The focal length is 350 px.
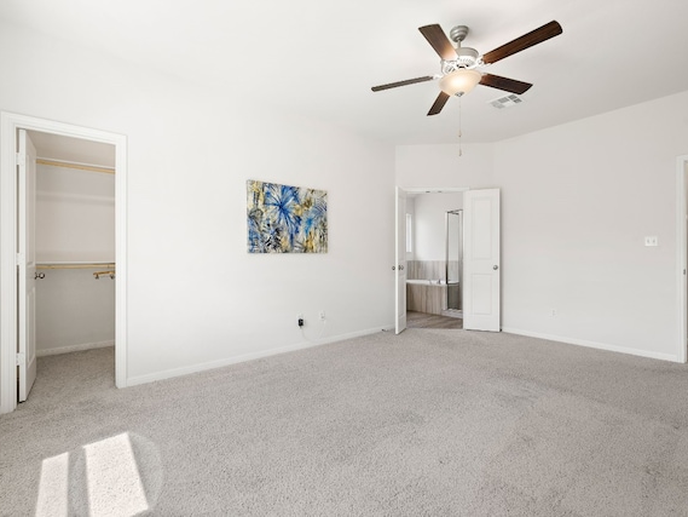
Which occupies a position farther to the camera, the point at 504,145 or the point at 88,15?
the point at 504,145

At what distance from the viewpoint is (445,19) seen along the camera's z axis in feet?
7.90

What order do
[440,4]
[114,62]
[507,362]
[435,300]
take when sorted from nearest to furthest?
1. [440,4]
2. [114,62]
3. [507,362]
4. [435,300]

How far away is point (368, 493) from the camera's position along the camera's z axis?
1.60m

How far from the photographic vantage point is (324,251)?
14.0ft

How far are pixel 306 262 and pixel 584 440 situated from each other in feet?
9.75

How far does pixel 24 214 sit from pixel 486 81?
3.56m

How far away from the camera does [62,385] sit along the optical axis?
2907 mm

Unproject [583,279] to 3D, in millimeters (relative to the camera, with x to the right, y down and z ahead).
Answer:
(2950, 254, 4275)

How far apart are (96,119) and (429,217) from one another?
644 cm

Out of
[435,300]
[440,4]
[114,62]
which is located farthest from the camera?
[435,300]

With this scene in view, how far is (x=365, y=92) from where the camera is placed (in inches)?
137

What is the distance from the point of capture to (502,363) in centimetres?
352

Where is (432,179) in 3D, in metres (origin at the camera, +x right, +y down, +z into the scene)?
(1.30, -1.16, 5.11)

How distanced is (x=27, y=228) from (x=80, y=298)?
1.64 meters

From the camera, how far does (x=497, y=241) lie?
498 cm

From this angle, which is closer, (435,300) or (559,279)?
(559,279)

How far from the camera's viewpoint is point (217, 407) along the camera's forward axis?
2.52 meters

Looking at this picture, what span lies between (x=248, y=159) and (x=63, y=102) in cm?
151

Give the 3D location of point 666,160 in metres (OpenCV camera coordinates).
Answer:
(3.43, -1.04, 3.68)

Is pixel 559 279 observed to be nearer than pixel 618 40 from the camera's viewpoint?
No

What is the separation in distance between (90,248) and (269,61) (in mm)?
3057

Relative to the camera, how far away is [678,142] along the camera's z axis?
360 centimetres
